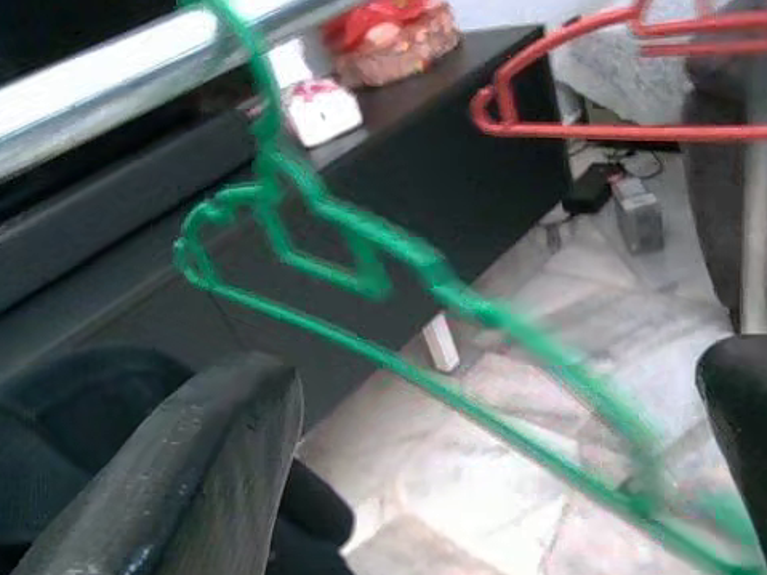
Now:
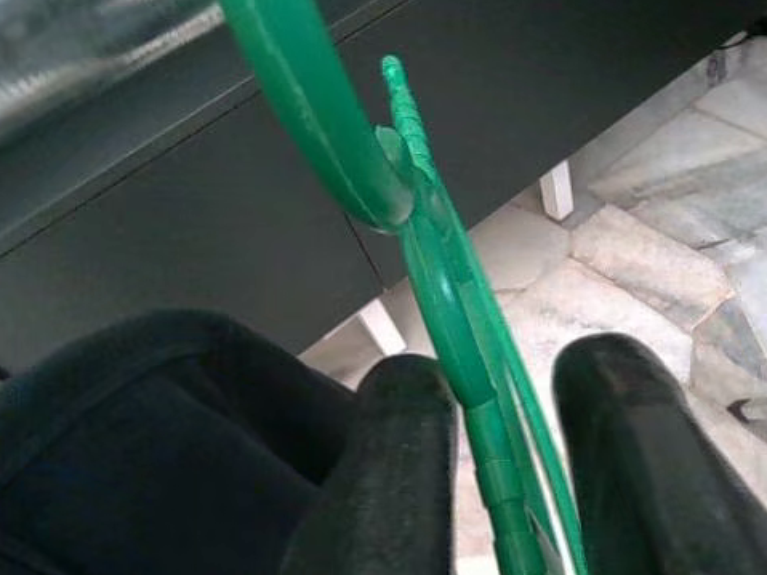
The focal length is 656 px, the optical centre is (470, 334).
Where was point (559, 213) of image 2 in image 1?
[448, 366]
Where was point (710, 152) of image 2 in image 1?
[561, 300]
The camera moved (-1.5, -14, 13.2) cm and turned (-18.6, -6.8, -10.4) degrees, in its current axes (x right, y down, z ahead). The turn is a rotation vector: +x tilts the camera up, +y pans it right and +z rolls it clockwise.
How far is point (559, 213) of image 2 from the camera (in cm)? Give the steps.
In image 1: (448, 366)
Lens distortion: small
Corrected for the turn = (448, 366) rotated by (18.6, 6.8, 10.4) degrees = (541, 152)
Parallax in y = 152 − 213 = -61 px
Pixels from centre = 152 − 334 = -182 px
Depth = (focal length × move down − pixels from centre × move ahead) ÷ parallax = (656 × (-14) − (-182) × 13.2) ÷ (-61) = (-9184 − (-2402.4)) ÷ (-61) = -6781.6 ÷ (-61) = 111.2 cm
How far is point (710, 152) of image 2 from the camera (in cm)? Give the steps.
In image 1: (561, 300)
Lens distortion: small
Corrected for the turn = (561, 300) rotated by (18.6, 6.8, 10.4) degrees = (677, 99)
Parallax in y = 99 − 152 = -53 px
Pixels from centre = 99 − 334 = -235 px
Depth = (focal length × move down − pixels from centre × move ahead) ÷ parallax = (656 × (-14) − (-235) × 13.2) ÷ (-53) = (-9184 − (-3102)) ÷ (-53) = -6082 ÷ (-53) = 114.8 cm
